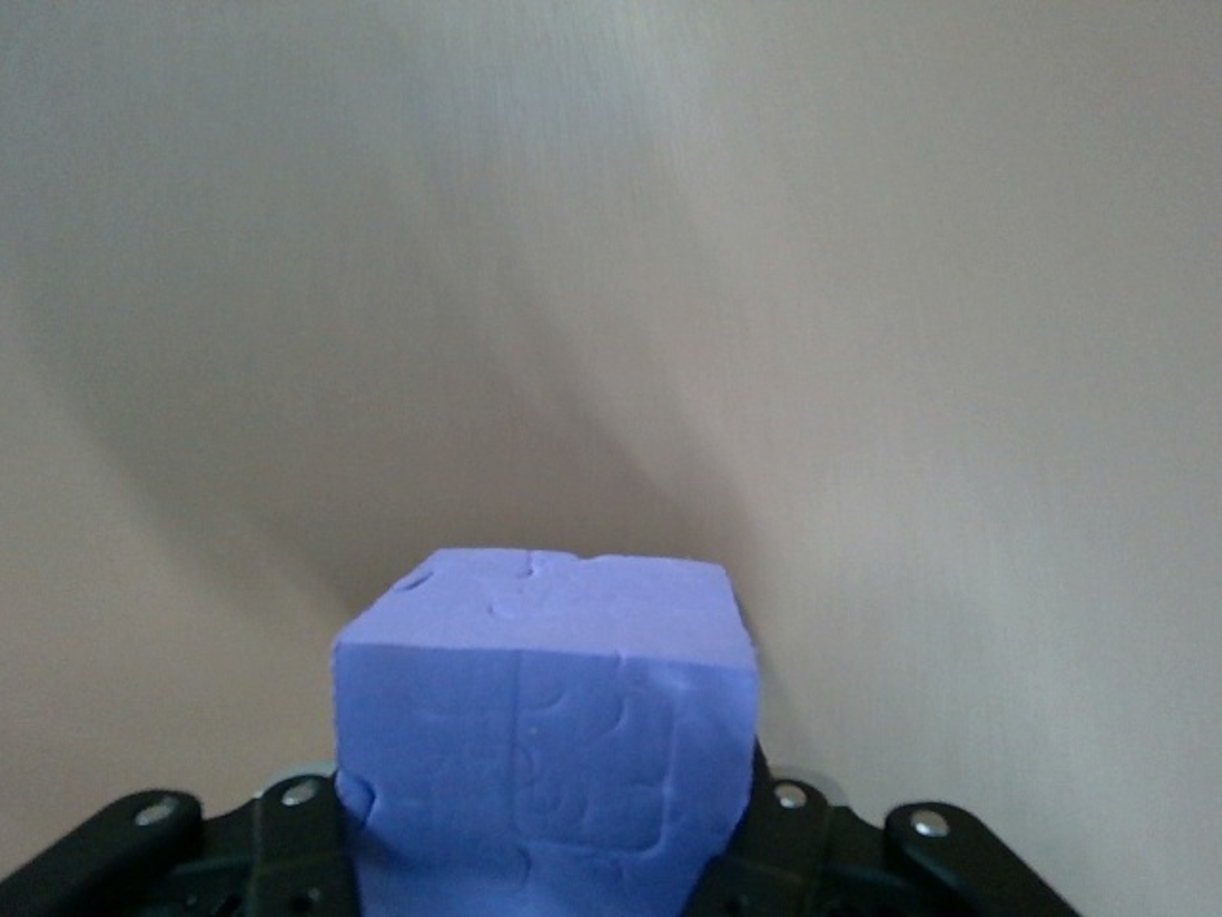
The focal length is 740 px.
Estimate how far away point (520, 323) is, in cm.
17.2
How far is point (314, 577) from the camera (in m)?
0.185
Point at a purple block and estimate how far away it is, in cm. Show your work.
Position in the image: (545, 707)
Edge pixels: (338, 732), (753, 732)
Size in pixels = 753 − 338 = 415 px
True size ≈ 5.7 cm
Depth = focal length × true size ÷ size in pixels = 740 × 5.7 ÷ 415 = 10.2 cm
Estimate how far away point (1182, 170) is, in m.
0.154
